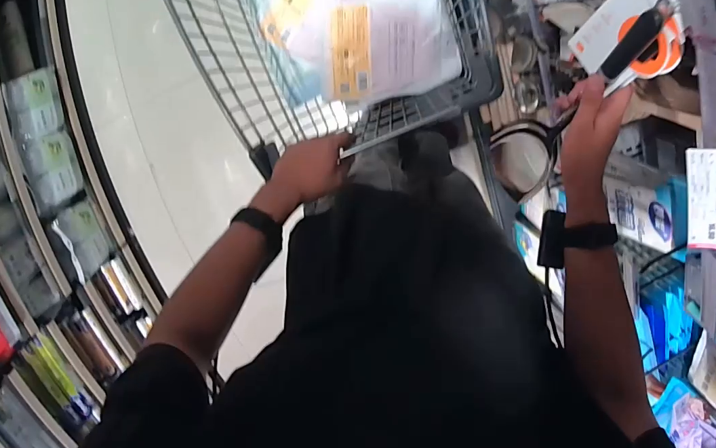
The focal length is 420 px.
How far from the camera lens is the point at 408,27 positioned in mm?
669

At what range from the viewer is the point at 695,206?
256 mm

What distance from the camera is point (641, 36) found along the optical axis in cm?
28.0

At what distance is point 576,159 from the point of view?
0.38 m

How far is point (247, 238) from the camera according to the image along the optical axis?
456 millimetres

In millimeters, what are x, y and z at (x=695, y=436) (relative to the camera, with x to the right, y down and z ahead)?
(543, 405, 480)

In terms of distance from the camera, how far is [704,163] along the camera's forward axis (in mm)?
235

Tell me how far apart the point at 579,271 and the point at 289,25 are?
623 millimetres

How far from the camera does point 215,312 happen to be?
40.6cm

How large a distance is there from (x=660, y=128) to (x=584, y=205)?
47.3 cm

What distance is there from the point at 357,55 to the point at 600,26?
44.7 centimetres

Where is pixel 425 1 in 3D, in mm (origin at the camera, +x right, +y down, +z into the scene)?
(102, -394, 661)

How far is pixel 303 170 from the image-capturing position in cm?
52.0

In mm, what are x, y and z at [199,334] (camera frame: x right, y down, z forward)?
(-165, 110, 390)

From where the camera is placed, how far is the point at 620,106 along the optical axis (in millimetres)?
355
